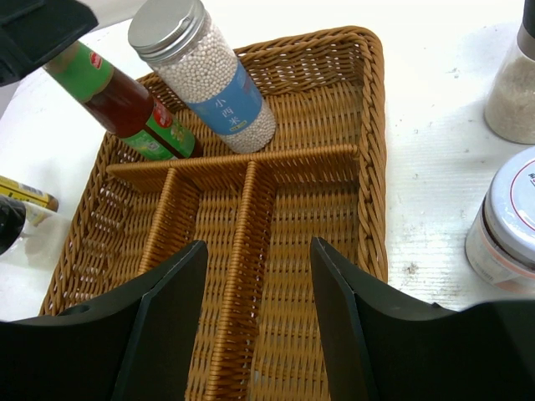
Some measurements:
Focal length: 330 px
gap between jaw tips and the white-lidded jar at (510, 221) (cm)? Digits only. 12.0
